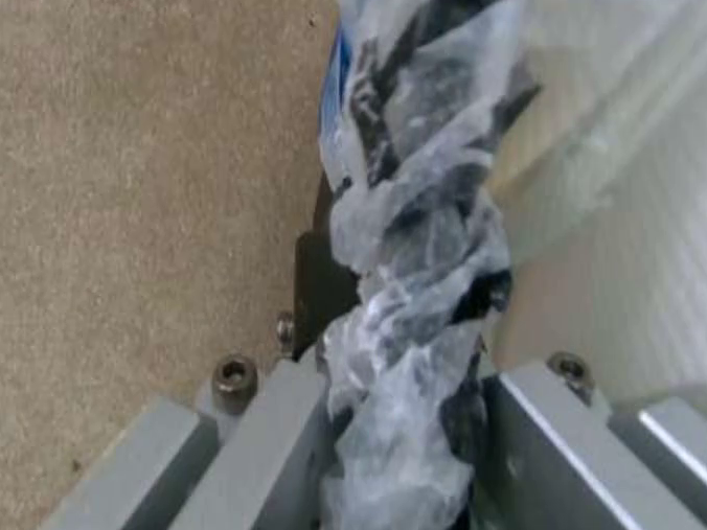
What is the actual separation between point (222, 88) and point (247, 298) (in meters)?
0.122

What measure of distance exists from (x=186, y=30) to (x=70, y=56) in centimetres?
8.4

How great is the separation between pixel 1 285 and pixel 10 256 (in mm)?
16

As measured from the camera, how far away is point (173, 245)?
0.369m

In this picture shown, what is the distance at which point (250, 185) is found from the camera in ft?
1.262

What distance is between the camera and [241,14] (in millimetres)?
382

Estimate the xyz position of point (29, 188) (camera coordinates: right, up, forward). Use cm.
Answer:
(-22.9, 4.0, 34.0)

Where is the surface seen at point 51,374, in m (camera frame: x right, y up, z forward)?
(-0.213, -0.058, 0.346)

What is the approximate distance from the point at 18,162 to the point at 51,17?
0.082 metres

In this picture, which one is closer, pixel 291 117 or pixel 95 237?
pixel 95 237

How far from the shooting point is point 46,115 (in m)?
0.343

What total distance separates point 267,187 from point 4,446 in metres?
0.229

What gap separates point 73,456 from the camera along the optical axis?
1.151 ft

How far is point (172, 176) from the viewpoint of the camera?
0.368 metres

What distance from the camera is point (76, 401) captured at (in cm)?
35.1

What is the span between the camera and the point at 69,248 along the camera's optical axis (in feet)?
1.144

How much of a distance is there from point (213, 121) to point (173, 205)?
0.056 meters

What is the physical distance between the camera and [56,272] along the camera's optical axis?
0.346 m

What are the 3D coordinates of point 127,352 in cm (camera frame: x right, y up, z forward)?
(-16.4, -4.8, 36.1)
